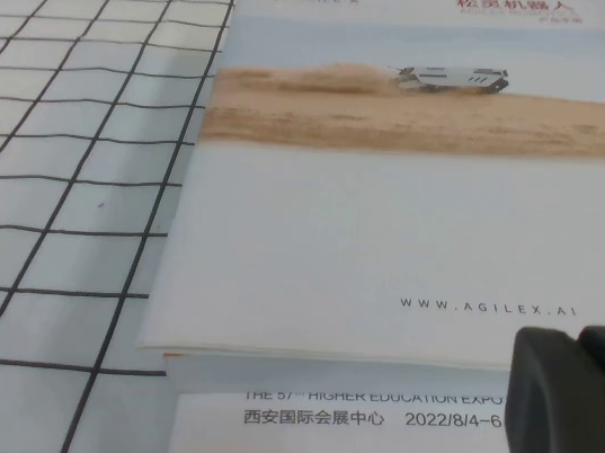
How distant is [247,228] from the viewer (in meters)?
0.240

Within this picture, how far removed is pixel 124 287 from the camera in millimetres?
306

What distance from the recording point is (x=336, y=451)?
0.658ft

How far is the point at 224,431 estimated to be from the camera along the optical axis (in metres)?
0.206

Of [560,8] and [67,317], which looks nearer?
[67,317]

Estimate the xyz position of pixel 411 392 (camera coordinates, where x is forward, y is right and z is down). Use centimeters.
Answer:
(21.1, 3.4, 5.1)

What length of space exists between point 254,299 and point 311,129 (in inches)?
4.00

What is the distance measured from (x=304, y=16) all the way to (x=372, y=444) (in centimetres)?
25.4

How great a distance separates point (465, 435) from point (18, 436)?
0.520 ft

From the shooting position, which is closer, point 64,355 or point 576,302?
point 576,302

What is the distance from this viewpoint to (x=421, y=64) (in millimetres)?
339

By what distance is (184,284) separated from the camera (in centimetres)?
21.9

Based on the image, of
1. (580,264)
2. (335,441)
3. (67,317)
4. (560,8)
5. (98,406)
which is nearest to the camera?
(335,441)

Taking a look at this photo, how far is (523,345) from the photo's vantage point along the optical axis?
109 mm

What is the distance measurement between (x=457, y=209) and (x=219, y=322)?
0.100 metres

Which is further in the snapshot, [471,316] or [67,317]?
[67,317]

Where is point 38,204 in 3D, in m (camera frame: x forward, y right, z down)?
(0.352, -0.135, -0.011)

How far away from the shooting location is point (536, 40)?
36.3 cm

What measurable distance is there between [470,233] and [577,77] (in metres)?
0.138

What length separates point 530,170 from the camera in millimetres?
270

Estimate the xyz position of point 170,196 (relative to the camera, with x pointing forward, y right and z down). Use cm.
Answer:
(35.8, -6.9, -1.6)

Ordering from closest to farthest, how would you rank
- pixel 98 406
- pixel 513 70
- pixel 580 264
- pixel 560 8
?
pixel 580 264 → pixel 98 406 → pixel 513 70 → pixel 560 8

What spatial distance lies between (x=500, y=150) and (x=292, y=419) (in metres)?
0.144
